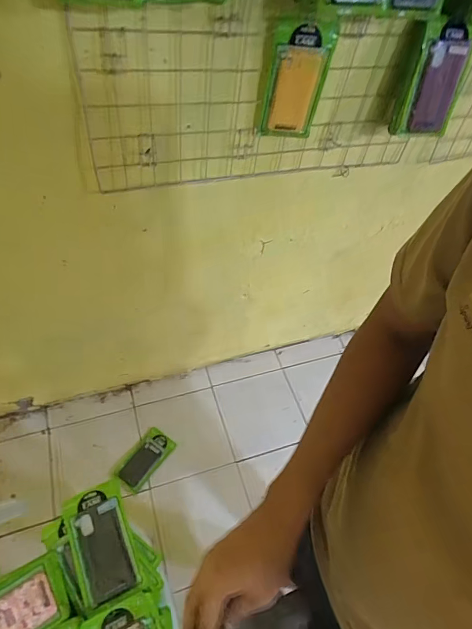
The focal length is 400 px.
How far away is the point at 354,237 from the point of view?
4.012 feet

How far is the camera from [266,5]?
2.245ft

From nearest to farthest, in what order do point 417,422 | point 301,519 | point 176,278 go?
1. point 417,422
2. point 301,519
3. point 176,278

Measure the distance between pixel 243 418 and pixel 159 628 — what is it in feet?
2.635

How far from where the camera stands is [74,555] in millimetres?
760

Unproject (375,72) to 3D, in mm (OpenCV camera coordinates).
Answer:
(282, -490, 813)

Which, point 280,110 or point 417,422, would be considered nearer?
point 417,422

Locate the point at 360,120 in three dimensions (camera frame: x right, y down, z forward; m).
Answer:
(0.278, -0.435, 0.900)

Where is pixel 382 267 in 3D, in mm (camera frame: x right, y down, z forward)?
(504, -160, 1379)

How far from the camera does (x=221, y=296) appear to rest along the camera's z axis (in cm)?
126.1

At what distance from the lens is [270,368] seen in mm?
1583

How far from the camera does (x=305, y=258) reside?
4.048 feet

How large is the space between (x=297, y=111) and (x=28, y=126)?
0.498 metres

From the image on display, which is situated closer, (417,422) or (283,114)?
(417,422)

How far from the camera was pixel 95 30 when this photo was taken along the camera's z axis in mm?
602

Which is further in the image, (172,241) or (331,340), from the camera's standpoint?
(331,340)

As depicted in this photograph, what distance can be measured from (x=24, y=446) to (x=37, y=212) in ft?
2.861

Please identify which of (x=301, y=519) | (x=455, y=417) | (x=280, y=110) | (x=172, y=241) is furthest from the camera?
(x=172, y=241)

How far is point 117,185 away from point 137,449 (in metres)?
0.902

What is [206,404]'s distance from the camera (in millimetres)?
1482

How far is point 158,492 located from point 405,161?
1.204 meters

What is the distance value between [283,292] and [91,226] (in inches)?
26.28

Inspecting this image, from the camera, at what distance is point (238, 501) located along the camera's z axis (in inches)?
50.37
